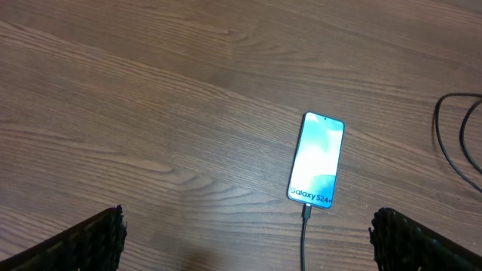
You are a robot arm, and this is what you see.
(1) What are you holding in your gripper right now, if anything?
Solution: Nothing
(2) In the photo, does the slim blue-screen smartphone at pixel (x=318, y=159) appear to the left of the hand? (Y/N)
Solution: N
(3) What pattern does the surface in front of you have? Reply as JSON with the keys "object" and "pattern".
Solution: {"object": "surface", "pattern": "wood grain"}
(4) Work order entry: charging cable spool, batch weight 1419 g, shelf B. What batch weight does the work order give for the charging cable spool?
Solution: 1419 g
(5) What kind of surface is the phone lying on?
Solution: A brown wooden surface
